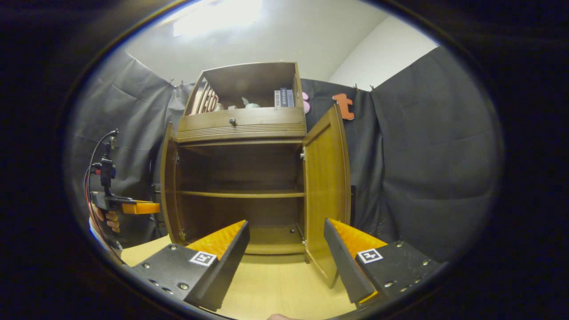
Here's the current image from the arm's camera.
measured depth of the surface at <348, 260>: 69 millimeters
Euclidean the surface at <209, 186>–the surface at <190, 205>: 224 millimeters
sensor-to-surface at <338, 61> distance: 1906 millimeters
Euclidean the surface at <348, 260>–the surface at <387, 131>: 1249 millimeters
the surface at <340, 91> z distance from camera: 1122 millimeters
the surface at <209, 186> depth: 737 millimeters
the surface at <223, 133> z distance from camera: 494 millimeters
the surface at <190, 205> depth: 522 millimeters
